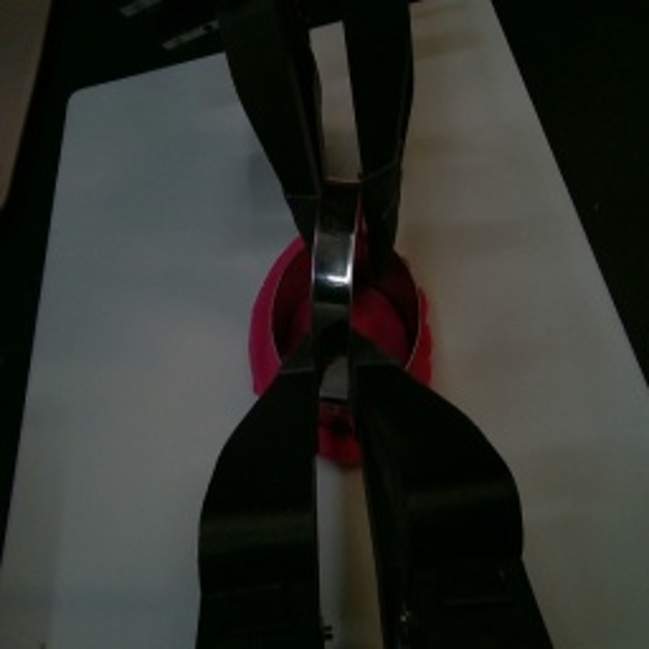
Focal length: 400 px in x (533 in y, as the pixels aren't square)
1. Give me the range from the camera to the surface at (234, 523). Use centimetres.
7.1 cm
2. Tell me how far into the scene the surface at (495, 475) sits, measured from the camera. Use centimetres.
7.6 cm
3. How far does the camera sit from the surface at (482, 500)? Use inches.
2.8 in
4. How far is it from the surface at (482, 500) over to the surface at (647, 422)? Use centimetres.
9.0 cm
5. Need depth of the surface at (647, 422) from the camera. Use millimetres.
125 mm
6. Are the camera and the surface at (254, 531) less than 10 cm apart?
Yes
